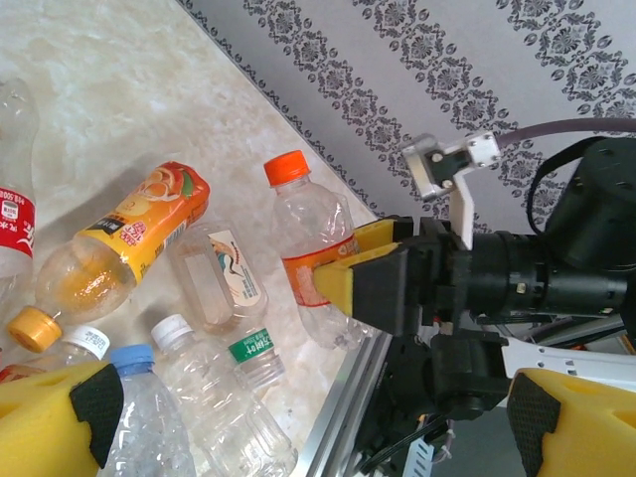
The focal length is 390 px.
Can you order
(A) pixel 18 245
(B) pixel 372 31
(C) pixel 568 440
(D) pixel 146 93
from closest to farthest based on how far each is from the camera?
1. (C) pixel 568 440
2. (A) pixel 18 245
3. (D) pixel 146 93
4. (B) pixel 372 31

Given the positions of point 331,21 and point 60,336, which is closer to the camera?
point 60,336

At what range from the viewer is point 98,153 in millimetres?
399

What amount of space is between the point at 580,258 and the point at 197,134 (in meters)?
0.430

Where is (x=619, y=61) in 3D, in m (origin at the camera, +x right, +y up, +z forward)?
(0.380, 0.223, 0.477)

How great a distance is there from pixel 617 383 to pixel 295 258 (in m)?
0.347

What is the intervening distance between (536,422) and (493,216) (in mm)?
627

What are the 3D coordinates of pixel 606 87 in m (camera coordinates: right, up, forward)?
(0.379, 0.197, 0.496)

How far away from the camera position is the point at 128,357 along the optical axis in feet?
0.955

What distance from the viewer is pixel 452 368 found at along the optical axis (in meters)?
0.400

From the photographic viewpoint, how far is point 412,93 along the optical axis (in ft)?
1.961

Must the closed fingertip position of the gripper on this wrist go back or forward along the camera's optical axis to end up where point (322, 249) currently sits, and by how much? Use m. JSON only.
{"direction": "forward", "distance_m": 0.180}

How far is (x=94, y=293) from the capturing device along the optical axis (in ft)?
0.962

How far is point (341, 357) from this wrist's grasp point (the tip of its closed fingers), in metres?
0.399

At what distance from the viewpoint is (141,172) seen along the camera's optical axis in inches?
16.54

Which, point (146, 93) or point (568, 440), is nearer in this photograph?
point (568, 440)

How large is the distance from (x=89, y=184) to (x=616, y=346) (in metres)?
0.722

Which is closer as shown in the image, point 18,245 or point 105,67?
point 18,245

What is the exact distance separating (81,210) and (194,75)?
0.275 meters

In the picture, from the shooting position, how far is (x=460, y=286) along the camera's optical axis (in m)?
0.240

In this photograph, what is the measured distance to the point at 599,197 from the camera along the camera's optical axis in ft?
0.656

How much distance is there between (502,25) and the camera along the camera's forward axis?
505 millimetres

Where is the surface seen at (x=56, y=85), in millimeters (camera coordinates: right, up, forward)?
(-266, 162, 403)

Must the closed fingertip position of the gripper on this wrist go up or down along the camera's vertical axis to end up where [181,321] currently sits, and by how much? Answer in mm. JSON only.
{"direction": "down", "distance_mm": 36}

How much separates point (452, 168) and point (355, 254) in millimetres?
84

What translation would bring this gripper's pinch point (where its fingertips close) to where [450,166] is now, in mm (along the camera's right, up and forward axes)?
(85, 81, 146)

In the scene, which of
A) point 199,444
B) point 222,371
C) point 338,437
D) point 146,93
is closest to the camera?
point 199,444
